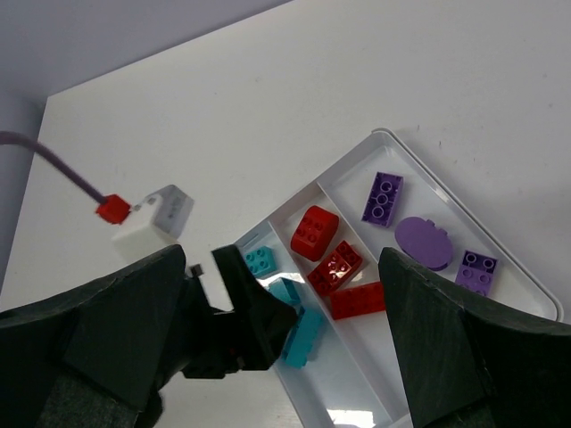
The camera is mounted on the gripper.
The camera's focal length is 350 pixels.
**will need to grip the purple rectangular brick seen at (384, 196), how wide is it**
3.3 centimeters

**If I'm looking through this camera, how far away is the tray seen at (348, 385)?**
38.3 centimeters

**Check the length of the purple rectangular brick seen at (384, 196).**
6.0 centimeters

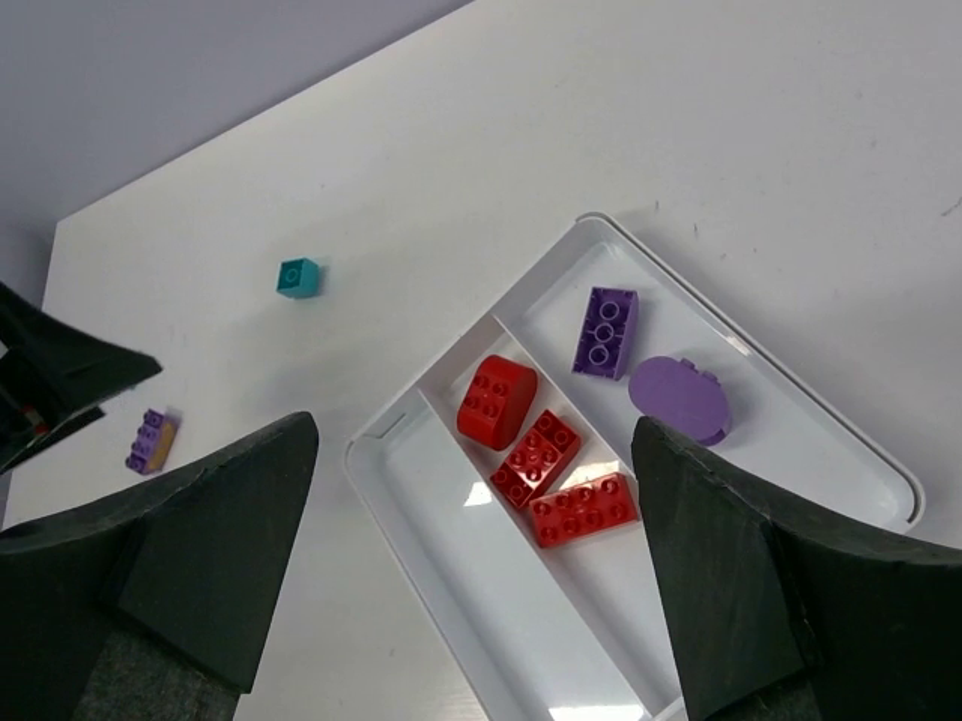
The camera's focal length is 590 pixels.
**will need to grip the purple studded brick seen at (606, 338), how wide is it**
3.6 centimeters

**If I'm looking through this camera, how far away is the purple studded brick seen at (606, 338)?**
41.0 centimeters

**Check the length of the purple studded brick seen at (606, 338).**
6.1 centimeters

